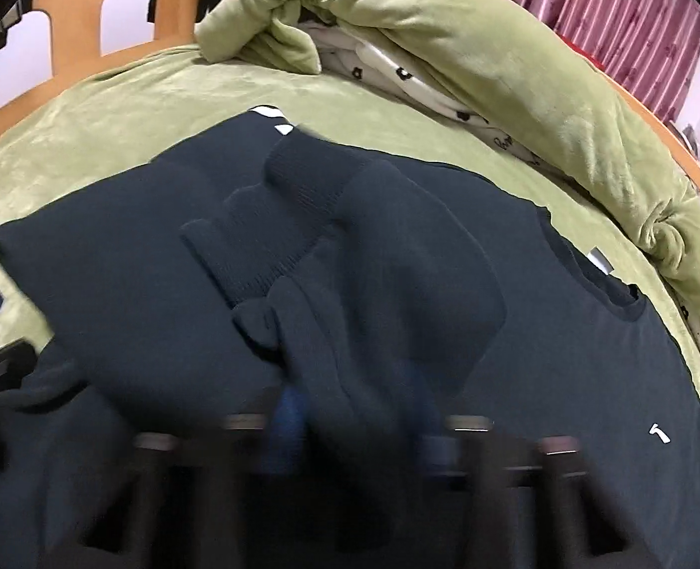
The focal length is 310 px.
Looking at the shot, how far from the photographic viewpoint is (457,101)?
0.36 meters

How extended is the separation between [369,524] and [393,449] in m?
0.03

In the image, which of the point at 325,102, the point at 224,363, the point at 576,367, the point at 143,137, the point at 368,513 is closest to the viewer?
the point at 368,513

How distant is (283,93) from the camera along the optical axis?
34.5 centimetres

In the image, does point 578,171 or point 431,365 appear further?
point 578,171

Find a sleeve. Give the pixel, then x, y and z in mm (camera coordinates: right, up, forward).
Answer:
(351, 344), at (1, -23, 115)

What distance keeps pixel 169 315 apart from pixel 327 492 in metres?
0.09

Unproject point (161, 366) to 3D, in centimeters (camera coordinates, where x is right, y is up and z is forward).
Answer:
(-7.3, -3.2, 10.0)

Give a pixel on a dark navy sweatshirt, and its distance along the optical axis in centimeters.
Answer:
[142, 275], 11.8 centimeters

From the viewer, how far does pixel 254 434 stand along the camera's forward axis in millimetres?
75

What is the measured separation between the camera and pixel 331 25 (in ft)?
1.37

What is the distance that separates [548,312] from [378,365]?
0.14 meters

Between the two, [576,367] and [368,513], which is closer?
[368,513]

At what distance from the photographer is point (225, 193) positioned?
0.510ft

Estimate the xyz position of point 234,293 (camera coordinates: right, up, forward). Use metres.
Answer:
(-0.050, -0.004, 0.127)

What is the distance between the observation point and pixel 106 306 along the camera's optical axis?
0.10 metres

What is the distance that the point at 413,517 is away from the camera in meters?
0.08

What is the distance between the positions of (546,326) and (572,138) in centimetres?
30.2

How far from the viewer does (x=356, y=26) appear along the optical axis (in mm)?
371
